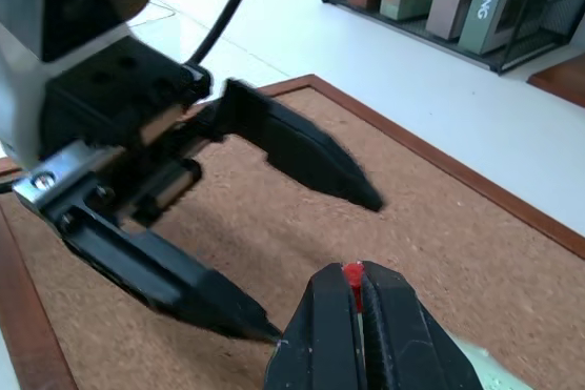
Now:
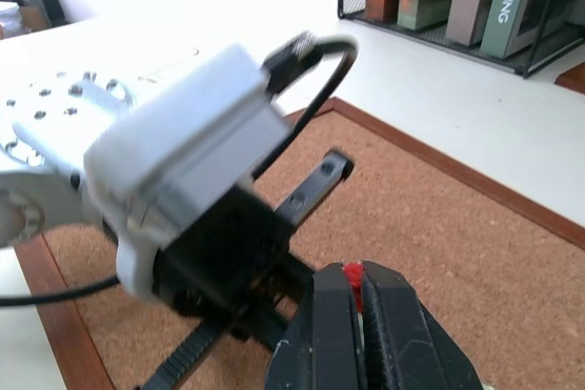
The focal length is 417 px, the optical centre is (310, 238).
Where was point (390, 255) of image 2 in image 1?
[356, 227]
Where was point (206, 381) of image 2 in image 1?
[158, 337]
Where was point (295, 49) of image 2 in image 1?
out of view
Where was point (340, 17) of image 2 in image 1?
[324, 0]
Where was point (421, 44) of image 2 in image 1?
[401, 34]
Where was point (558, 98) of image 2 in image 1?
[529, 96]
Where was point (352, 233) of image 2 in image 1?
[320, 204]
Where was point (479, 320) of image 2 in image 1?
[439, 292]
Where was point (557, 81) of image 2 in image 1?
[529, 80]
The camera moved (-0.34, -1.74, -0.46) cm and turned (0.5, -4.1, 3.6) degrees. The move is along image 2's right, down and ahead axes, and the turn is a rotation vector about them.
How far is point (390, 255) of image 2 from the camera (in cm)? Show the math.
In image 1: (356, 227)
Lens distortion: small
Corrected for the turn = (356, 227) rotated by (-0.5, 4.1, -3.6) degrees = (386, 227)
Shift in y = 227 − 255 = -28 px
Pixels from centre = 227 − 238 = -11 px
Depth = (focal length × move down − pixels from centre × move ahead) ÷ shift = (417 × (-1.74) − (-11) × (-0.46)) ÷ (-28) = (-725.58 − 5.06) ÷ (-28) = -730.64 ÷ (-28) = 26.1 cm
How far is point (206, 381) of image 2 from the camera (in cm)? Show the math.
In image 1: (158, 337)
Lens distortion: small
Corrected for the turn = (158, 337) rotated by (-0.5, 4.1, -3.6) degrees = (197, 347)
Shift in y = 347 − 381 = -34 px
Pixels from centre = 347 − 238 = 109 px
Depth = (focal length × move down − pixels from centre × move ahead) ÷ shift = (417 × (-1.74) − 109 × (-0.46)) ÷ (-34) = (-725.58 − (-50.14)) ÷ (-34) = -675.44 ÷ (-34) = 19.9 cm
